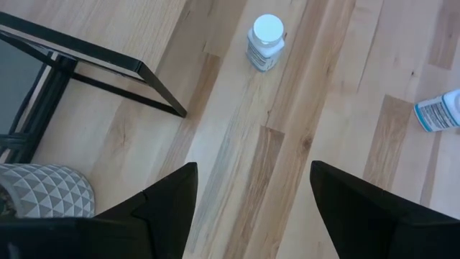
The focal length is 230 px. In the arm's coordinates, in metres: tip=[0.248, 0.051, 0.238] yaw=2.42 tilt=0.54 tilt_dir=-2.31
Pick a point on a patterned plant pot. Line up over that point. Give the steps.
Patterned plant pot: pixel (48, 189)
Going straight down, the gripper lands at: (238, 176)
Gap right in the image: about -0.223 m
Gap up in the image: about -0.015 m
Image right, in the arm's axes = (cos(yaw), sin(yaw)) = (cos(2.42), sin(2.42)) = (-0.751, 0.661)
Image up, in the arm's axes = (-sin(yaw), cos(yaw)) = (-0.661, -0.751)
Move = gap right * image right + gap up * image up = -0.223 * (-0.751, 0.661) + (-0.015) * (-0.661, -0.751) = (0.177, -0.136) m
New position = tip + move = (0.248, 0.051) + (0.177, -0.136) = (0.425, -0.085) m
Length of the move = sqrt(0.177^2 + (-0.136)^2) = 0.223 m
Lined up before the move (within 0.02 m)? 0.223 >= 0.02, so no
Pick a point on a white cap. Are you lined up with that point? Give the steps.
White cap: pixel (267, 28)
Going straight down, the gripper lands at: (238, 176)
Gap right in the image: about 0.036 m
Gap up in the image: about 0.186 m
Image right, in the arm's axes = (cos(yaw), sin(yaw)) = (cos(2.42), sin(2.42)) = (-0.751, 0.661)
Image up, in the arm's axes = (-sin(yaw), cos(yaw)) = (-0.661, -0.751)
Move = gap right * image right + gap up * image up = 0.036 * (-0.751, 0.661) + 0.186 * (-0.661, -0.751) = (-0.150, -0.116) m
New position = tip + move = (0.248, 0.051) + (-0.150, -0.116) = (0.098, -0.065) m
Length of the move = sqrt((-0.150)^2 + (-0.116)^2) = 0.190 m
Lined up (within 0.02 m)? 0.190 >= 0.02, so no
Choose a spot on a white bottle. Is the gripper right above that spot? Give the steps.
White bottle: pixel (266, 46)
Going straight down, the gripper lands at: (238, 176)
Gap right in the image: about 0.035 m
Gap up in the image: about 0.167 m
Image right, in the arm's axes = (cos(yaw), sin(yaw)) = (cos(2.42), sin(2.42)) = (-0.751, 0.661)
Image up, in the arm's axes = (-sin(yaw), cos(yaw)) = (-0.661, -0.751)
Move = gap right * image right + gap up * image up = 0.035 * (-0.751, 0.661) + 0.167 * (-0.661, -0.751) = (-0.137, -0.102) m
New position = tip + move = (0.248, 0.051) + (-0.137, -0.102) = (0.111, -0.051) m
Length of the move = sqrt((-0.137)^2 + (-0.102)^2) = 0.171 m
Lined up (within 0.02 m)? 0.171 >= 0.02, so no
